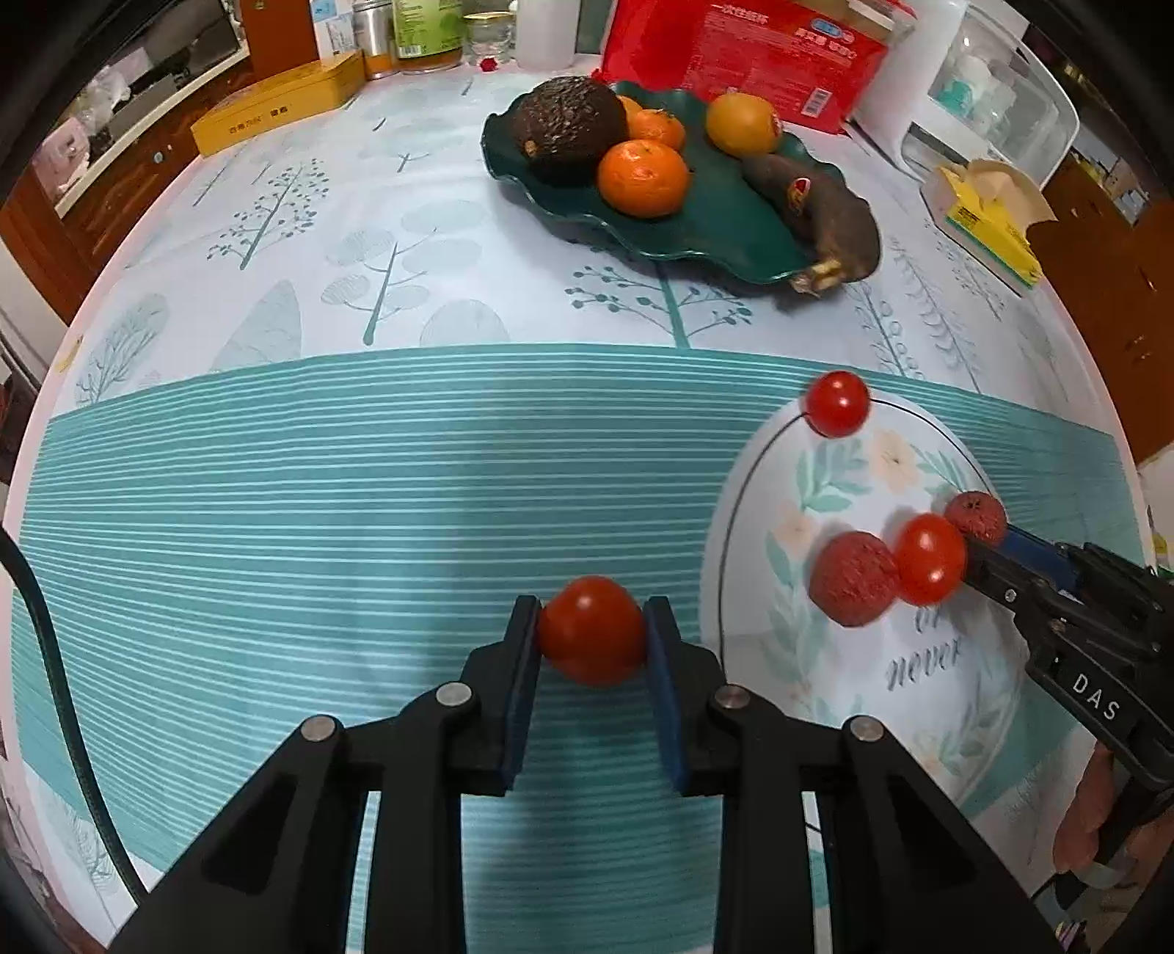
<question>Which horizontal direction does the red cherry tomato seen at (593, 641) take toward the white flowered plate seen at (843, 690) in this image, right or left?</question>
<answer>right</answer>
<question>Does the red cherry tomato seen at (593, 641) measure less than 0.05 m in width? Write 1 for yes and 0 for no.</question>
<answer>1</answer>
